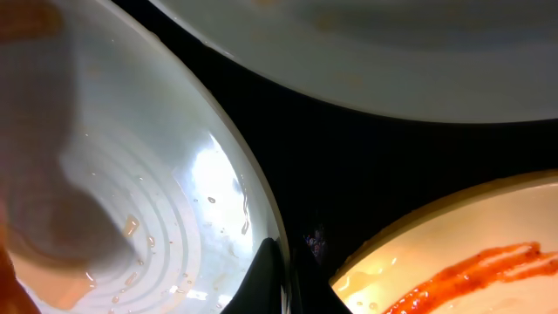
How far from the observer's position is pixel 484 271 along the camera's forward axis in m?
0.091

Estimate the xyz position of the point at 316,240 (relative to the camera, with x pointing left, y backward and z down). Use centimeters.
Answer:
(-1.4, -10.2, 3.0)

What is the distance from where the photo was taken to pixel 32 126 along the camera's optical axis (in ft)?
0.300

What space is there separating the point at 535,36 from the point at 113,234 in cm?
14.2

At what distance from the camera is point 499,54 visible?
0.229ft

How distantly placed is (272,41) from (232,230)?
0.210ft

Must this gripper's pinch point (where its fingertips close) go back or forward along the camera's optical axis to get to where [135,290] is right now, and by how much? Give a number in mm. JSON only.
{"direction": "forward", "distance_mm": 23}

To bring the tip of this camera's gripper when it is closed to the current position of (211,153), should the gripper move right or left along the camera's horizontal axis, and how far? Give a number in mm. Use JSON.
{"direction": "left", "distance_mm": 20}

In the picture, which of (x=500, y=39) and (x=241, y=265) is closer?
(x=500, y=39)

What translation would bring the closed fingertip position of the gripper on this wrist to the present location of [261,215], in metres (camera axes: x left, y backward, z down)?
(0.005, 0.000, -0.015)

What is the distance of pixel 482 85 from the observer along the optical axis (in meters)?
0.072

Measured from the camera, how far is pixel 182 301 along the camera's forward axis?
0.118 metres

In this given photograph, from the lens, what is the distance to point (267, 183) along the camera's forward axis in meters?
0.092

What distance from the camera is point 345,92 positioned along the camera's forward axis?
75mm

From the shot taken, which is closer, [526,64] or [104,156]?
[526,64]

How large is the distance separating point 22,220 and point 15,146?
1.27 inches

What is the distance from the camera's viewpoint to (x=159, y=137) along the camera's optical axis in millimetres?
89

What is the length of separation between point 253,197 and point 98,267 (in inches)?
2.97

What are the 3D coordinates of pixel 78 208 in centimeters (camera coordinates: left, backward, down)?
(7.3, -10.3, 1.9)

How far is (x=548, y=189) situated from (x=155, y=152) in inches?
4.53

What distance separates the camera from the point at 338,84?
2.93 inches

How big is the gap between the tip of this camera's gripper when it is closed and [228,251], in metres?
0.020

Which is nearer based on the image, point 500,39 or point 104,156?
point 500,39

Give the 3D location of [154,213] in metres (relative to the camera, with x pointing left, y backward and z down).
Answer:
(0.044, -0.101, 0.021)
